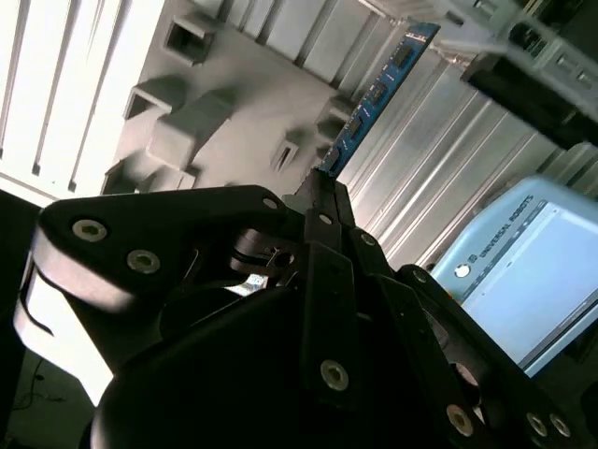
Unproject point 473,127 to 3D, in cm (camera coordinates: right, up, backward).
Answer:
(17.8, 9.5, -37.3)

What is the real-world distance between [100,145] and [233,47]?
177 mm

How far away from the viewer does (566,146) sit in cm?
24.3

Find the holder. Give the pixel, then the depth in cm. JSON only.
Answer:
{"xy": [216, 102], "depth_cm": 35.0}

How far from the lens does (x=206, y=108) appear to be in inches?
12.63

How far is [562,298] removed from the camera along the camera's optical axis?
45.4 cm

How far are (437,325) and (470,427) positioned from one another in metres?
0.045

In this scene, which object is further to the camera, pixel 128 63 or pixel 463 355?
pixel 128 63

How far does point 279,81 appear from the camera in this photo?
351 mm

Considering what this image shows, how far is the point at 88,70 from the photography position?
354 mm

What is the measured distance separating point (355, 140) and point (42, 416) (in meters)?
2.231

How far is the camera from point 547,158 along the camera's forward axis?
0.387 metres

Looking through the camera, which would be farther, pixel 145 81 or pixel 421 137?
pixel 421 137

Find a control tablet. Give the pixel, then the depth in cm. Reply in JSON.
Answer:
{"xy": [523, 272], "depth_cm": 42.0}

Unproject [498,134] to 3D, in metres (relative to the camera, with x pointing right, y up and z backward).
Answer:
(0.205, 0.089, -0.375)

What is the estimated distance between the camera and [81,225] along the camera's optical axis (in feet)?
0.245

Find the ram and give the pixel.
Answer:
(374, 93)

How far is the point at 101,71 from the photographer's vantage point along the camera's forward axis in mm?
354

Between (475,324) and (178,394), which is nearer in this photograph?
(178,394)
